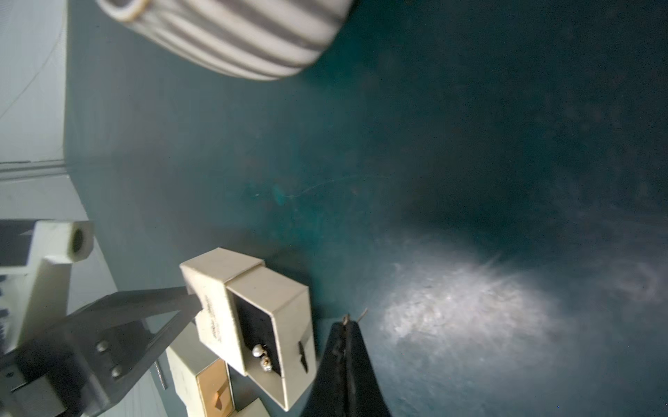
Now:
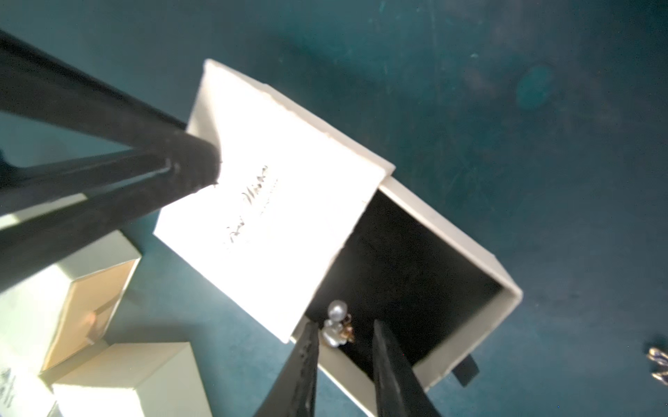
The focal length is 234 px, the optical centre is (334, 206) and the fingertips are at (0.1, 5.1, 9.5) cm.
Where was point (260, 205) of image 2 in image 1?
[212, 312]
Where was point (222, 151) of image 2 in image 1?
[198, 295]
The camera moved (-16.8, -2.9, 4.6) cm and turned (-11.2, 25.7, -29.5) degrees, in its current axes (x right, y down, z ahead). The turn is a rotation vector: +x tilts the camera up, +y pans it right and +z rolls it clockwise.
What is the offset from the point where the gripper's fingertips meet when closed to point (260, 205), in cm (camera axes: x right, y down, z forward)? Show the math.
In image 1: (212, 312)
Lens distortion: small
With the camera's turn undone = (212, 312) rotated by (11.2, -25.7, 29.5) degrees = (-12, 162)
Parallax in x = -12 − 260 = -272 px
Pixels from centre = -12 − 334 = -346 px
Depth = (focal length × move right − pixels from centre × move ahead) ÷ parallax = (234 × (-16.8) − (-346) × 4.6) ÷ (-272) = (-3931.2 − (-1591.6)) ÷ (-272) = -2339.6 ÷ (-272) = 8.6 cm
Right of the camera = (x − centre x) × depth ÷ focal length = (260 − 334) × 8.6 ÷ 234 = -2.7 cm
Down from the camera = (y − centre y) × depth ÷ focal length = (205 − 206) × 8.6 ÷ 234 = 0.0 cm
From the fingertips = (right, down, depth) − fingertips = (-2.7, 0.0, 8.6) − (0.1, 5.1, 9.5) = (-2.8, -5.1, -0.9) cm
Would closing now pinch that exact spot? no
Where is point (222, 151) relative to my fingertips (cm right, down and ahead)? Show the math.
In image 1: (198, 295)
Lens distortion: small
With the camera's turn undone = (198, 295) rotated by (11.2, -25.7, 29.5) degrees = (-33, 128)
Parallax in x = -33 − 222 = -255 px
Pixels from centre = -33 − 334 = -367 px
Depth = (focal length × move right − pixels from centre × move ahead) ÷ parallax = (234 × (-16.8) − (-367) × 4.6) ÷ (-255) = (-3931.2 − (-1688.2)) ÷ (-255) = -2243 ÷ (-255) = 8.8 cm
Right of the camera ≈ -4.2 cm
Down from the camera ≈ -1.9 cm
From the fingertips = (right, down, depth) − fingertips = (-4.2, -1.9, 8.8) − (0.1, 5.1, 9.5) = (-4.3, -7.0, -0.7) cm
Would closing now pinch that exact spot? no
